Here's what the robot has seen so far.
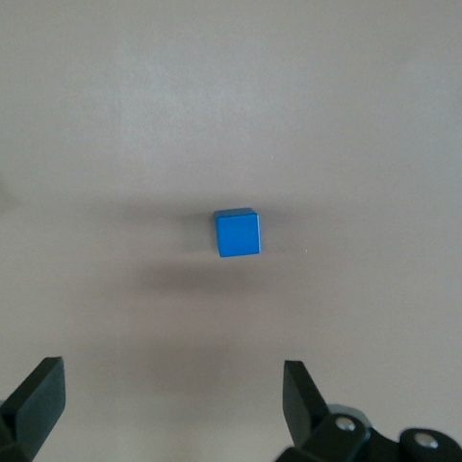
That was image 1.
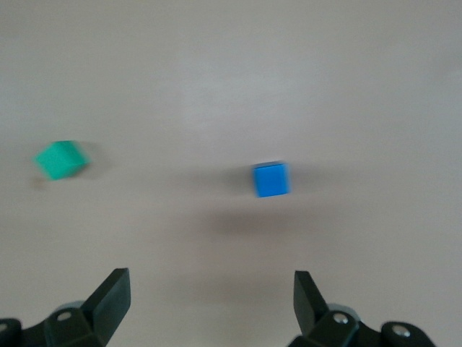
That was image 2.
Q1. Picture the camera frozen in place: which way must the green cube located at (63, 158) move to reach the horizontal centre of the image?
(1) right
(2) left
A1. 1

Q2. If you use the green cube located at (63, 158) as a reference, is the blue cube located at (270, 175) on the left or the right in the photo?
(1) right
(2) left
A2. 1

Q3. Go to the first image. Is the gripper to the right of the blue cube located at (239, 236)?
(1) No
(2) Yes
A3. 1

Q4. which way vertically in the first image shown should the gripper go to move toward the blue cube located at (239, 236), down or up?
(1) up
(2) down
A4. 1

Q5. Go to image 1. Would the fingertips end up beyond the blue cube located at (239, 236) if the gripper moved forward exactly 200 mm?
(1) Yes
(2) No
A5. 2

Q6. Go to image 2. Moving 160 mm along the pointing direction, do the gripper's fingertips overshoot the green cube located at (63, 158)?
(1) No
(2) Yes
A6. 1

